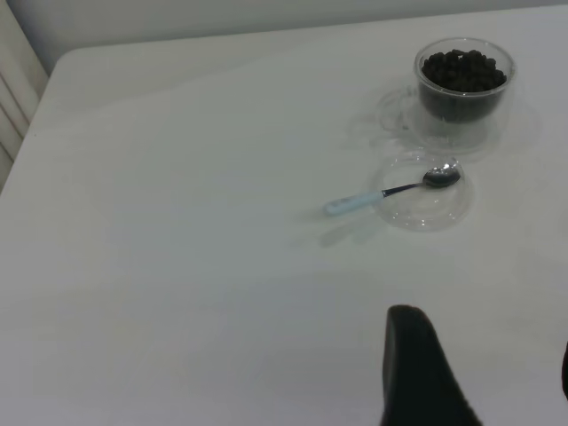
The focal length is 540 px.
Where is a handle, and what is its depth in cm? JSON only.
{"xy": [342, 206], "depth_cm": 48.7}
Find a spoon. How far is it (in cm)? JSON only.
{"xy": [442, 177], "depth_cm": 49.8}
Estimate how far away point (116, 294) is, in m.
0.451
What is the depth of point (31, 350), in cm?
42.5
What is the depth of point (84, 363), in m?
0.414
